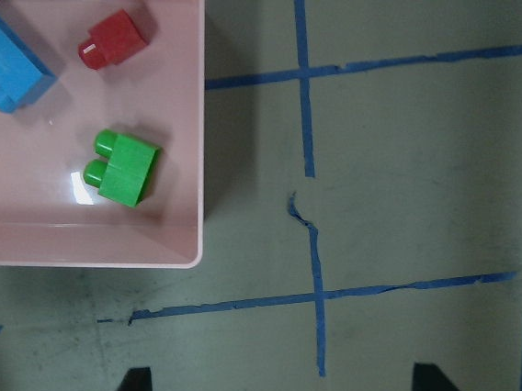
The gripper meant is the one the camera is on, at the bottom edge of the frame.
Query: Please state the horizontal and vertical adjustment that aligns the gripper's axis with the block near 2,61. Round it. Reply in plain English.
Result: Aligning the claw with the block near 2,61 in the gripper frame takes 23 cm left and 18 cm up.
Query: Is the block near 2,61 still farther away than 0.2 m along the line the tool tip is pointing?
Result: Yes.
